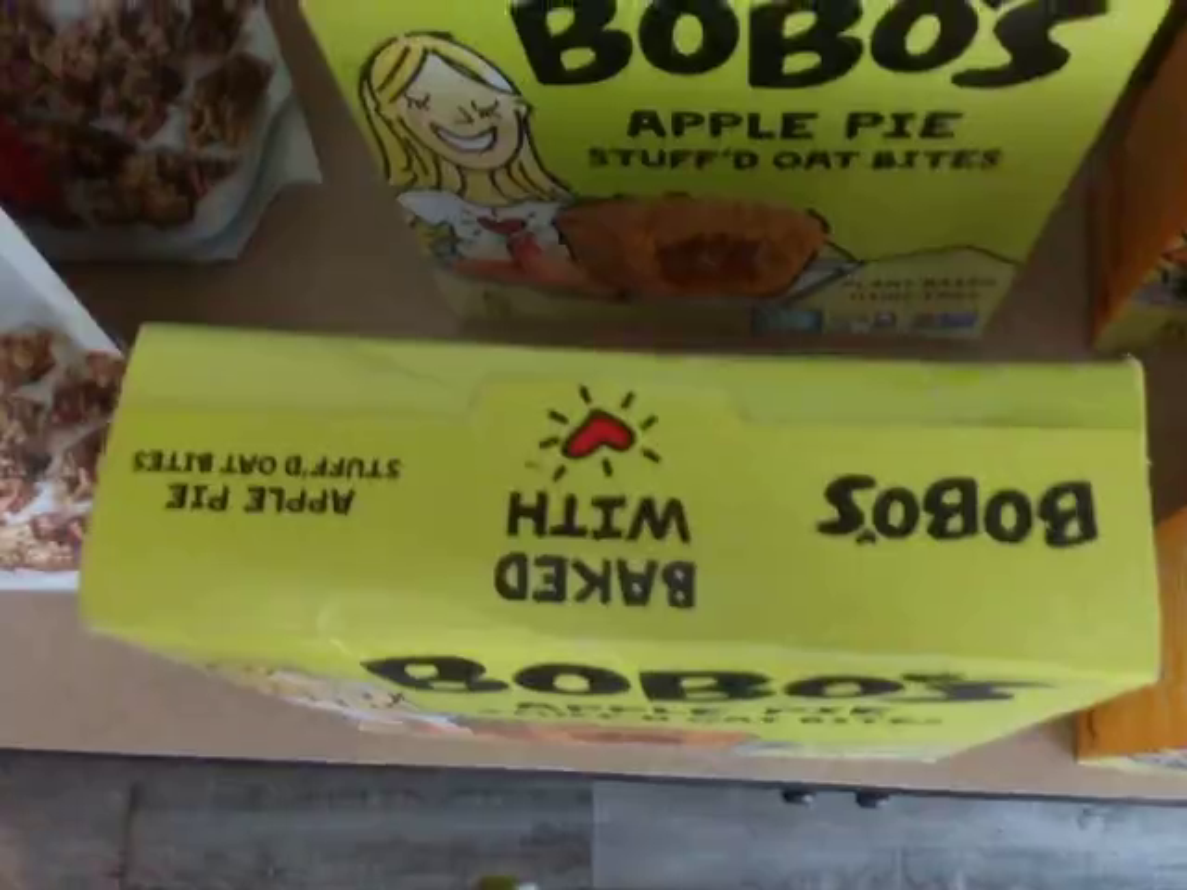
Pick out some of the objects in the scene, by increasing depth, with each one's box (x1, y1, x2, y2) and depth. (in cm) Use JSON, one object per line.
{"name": "yellow-green snack box", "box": [82, 326, 1159, 758], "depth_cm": 15.7}
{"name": "white granola box", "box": [0, 211, 124, 591], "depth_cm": 24.1}
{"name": "yellow-green snack box", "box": [304, 0, 1168, 336], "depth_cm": 24.2}
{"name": "orange box", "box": [1092, 28, 1187, 350], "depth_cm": 28.5}
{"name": "white granola box", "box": [0, 0, 319, 261], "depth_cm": 29.5}

